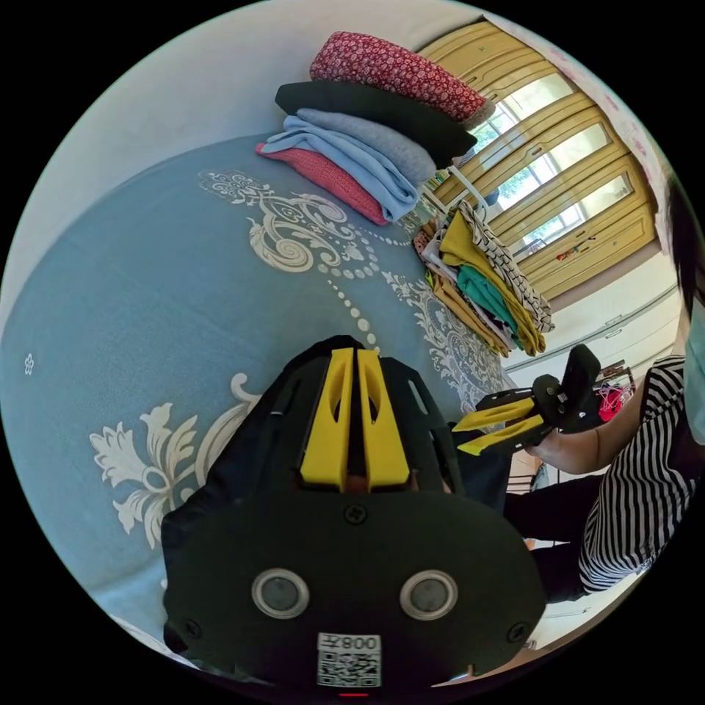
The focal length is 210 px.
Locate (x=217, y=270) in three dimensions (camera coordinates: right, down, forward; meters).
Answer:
(-0.137, -0.085, 0.164)

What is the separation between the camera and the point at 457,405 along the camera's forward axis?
0.306 meters

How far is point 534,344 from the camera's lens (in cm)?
37.6

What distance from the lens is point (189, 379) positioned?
12.7 cm

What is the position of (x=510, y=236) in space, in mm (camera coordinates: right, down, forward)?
(863, -678, 841)

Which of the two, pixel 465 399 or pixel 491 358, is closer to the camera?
pixel 465 399

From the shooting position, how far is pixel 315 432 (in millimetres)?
74

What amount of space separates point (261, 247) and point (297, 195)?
15.2 centimetres

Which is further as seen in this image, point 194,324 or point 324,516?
point 194,324

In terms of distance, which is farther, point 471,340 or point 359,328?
point 471,340

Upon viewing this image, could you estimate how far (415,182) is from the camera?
10.70 inches

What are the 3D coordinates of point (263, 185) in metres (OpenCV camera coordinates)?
(-0.146, -0.266, 0.231)

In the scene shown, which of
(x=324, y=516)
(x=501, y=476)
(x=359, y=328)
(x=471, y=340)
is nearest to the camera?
(x=324, y=516)

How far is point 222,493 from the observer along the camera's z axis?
0.337 ft

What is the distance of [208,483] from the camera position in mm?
101

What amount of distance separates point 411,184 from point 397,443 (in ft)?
1.322

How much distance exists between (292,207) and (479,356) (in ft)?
1.519

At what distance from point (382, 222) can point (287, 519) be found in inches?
16.90

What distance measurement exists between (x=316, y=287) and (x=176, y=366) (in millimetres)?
164

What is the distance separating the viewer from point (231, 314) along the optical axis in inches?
6.38

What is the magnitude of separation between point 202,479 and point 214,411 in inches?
2.12

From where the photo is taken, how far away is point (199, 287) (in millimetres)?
149

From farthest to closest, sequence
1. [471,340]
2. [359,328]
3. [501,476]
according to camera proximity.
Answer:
[471,340]
[501,476]
[359,328]
